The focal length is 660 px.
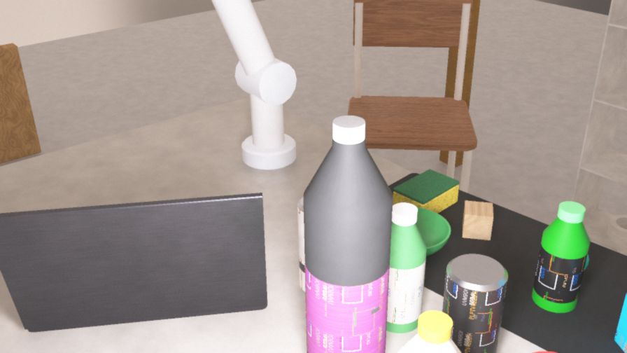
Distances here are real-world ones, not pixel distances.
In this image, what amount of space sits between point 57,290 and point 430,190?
22.29 inches

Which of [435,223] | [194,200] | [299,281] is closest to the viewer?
[194,200]

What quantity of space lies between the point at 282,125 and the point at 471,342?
590 millimetres

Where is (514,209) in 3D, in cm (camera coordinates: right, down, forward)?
(81.4, 13.5, 267.4)

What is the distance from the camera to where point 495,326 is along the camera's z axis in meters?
0.728

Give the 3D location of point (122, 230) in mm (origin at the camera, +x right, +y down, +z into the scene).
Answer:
(-213, 60, 736)

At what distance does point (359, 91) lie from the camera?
2516mm

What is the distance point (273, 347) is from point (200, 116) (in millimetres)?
741

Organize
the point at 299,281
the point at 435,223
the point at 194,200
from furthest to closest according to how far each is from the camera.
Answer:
the point at 435,223, the point at 299,281, the point at 194,200

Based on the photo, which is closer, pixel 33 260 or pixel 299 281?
pixel 33 260

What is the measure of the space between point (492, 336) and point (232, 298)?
1.040 feet

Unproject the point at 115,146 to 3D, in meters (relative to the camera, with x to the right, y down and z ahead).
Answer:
(-0.390, -0.058, 1.298)

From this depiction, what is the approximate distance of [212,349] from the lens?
0.792 meters

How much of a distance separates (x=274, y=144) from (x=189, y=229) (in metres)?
0.470

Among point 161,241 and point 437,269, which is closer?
point 161,241

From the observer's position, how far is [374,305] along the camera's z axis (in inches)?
26.31

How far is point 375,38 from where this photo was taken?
2425 mm

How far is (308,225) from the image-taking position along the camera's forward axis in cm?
64.1

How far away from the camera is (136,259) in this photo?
0.768 m

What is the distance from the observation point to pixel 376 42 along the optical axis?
2.432 meters

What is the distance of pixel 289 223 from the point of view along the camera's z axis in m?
1.042

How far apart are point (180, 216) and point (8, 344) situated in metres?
0.284

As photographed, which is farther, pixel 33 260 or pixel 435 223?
pixel 435 223
